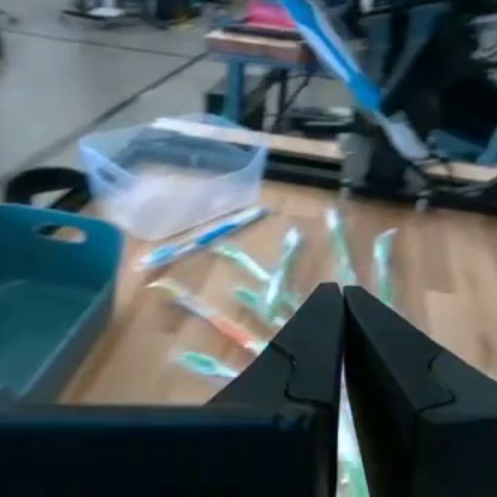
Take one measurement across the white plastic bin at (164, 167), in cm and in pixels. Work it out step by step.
Physical size ~ 20.2 cm
Opposite edges: (89, 174), (257, 197)
Size in pixels = sqrt((257 - 89)**2 + (197 - 174)**2) = 170 px
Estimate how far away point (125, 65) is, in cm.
443.4
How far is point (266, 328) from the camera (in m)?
0.442
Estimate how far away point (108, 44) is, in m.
5.030
